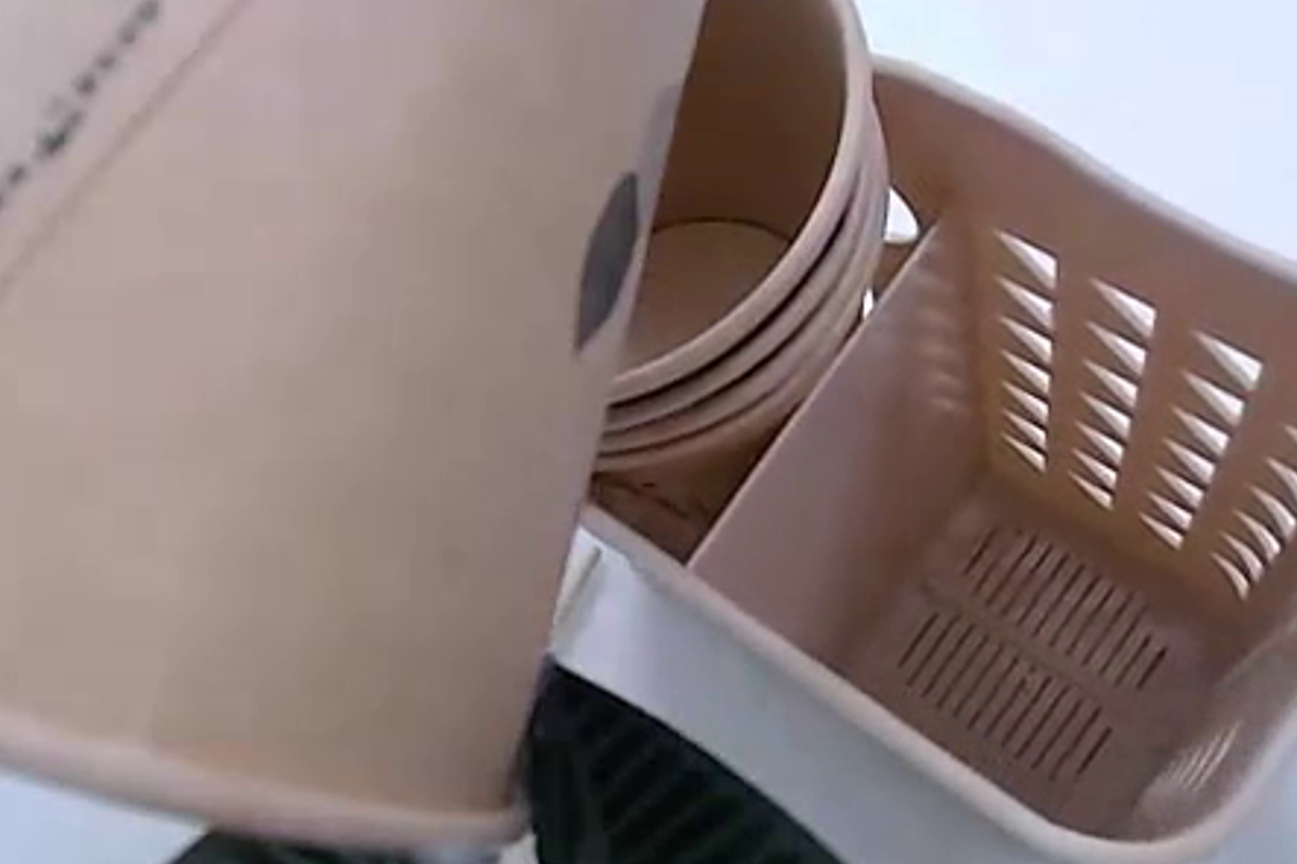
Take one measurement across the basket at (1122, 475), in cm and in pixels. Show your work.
Physical size ≈ 7.8 cm
Opposite edges: (925, 769), (1205, 228)
Apparent size = √((1205 − 925)² + (769 − 228)²) = 609 px
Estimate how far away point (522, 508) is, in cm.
15.2
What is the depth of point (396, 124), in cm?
13.4
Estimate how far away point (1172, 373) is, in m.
0.204
